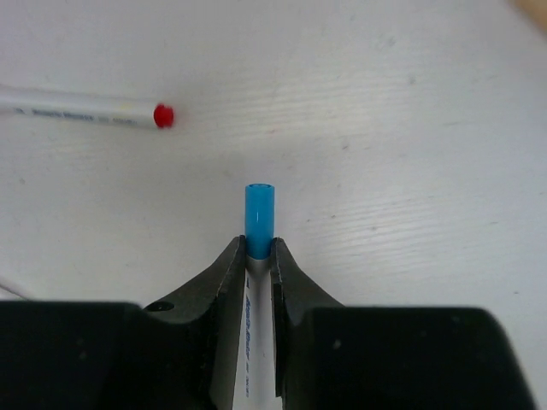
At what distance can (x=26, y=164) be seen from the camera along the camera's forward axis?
0.185 m

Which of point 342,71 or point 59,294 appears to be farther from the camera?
point 59,294

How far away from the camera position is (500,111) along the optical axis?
17.4 cm

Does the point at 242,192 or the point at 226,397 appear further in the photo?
the point at 242,192

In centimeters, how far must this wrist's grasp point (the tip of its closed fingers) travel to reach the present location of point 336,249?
5.9

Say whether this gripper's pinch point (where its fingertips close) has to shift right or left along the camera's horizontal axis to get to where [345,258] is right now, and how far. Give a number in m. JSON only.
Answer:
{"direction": "right", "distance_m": 0.047}

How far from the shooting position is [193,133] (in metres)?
0.180

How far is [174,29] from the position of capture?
17.0cm

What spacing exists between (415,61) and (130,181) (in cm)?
16.5

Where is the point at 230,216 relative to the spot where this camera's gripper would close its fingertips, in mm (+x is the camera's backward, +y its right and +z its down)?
(-39, -18, -13)

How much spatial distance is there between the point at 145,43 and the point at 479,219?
20.4 cm

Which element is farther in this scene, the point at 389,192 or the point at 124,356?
the point at 389,192

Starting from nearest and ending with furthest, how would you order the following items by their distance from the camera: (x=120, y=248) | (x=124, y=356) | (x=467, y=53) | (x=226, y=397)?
(x=124, y=356)
(x=226, y=397)
(x=467, y=53)
(x=120, y=248)

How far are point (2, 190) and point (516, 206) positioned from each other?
0.950ft

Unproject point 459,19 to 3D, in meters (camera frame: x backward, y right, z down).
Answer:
(-0.166, 0.093, -0.096)

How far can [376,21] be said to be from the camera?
16.8 cm

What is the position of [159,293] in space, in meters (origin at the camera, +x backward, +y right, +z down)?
(-0.198, -0.068, 0.049)

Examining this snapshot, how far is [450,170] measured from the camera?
181mm

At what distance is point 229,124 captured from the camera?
0.179 m

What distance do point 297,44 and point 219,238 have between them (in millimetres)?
112

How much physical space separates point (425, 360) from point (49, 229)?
21.6cm

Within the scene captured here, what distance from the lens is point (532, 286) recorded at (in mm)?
192

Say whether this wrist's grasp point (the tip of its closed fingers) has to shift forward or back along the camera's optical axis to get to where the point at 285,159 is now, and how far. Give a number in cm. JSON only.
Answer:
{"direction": "forward", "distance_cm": 3.2}

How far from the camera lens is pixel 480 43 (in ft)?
0.552

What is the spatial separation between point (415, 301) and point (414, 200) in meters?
0.060

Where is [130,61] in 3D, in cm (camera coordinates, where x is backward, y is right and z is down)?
(-17.4, -7.5, -7.8)

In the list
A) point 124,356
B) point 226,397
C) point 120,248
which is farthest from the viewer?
point 120,248
